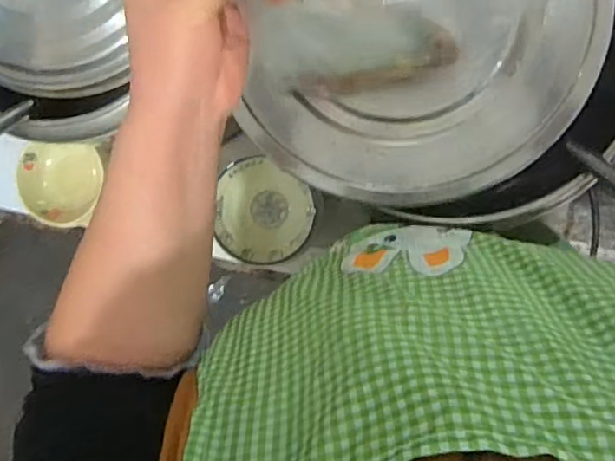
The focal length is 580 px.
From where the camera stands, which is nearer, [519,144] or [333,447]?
[333,447]

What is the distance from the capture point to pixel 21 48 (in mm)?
679

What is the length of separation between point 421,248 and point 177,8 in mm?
213

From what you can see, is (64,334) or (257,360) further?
(64,334)

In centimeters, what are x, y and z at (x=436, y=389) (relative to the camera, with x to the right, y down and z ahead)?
(5.0, 6.2, 23.6)

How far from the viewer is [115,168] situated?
340 millimetres

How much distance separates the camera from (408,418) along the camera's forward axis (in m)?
0.23

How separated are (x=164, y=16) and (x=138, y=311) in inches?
6.92

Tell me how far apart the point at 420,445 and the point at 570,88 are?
0.43m

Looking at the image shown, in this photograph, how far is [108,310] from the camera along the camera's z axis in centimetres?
34.7

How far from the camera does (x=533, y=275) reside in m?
0.34

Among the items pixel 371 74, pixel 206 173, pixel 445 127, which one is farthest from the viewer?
pixel 445 127

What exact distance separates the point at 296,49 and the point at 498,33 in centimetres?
22.1

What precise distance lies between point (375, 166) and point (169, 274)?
27.0 cm

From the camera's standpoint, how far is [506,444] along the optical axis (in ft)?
0.69

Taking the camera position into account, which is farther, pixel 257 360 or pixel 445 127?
pixel 445 127

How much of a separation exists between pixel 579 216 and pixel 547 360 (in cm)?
81.0

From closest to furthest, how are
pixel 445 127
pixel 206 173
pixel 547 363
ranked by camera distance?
1. pixel 547 363
2. pixel 206 173
3. pixel 445 127

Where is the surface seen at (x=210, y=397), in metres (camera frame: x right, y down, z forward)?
(-0.051, 0.086, 0.307)

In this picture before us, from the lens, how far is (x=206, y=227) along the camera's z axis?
37.1 centimetres

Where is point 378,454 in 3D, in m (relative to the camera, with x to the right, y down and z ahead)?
(0.026, 0.083, 0.225)

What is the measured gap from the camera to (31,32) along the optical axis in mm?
675

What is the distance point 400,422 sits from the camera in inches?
9.17
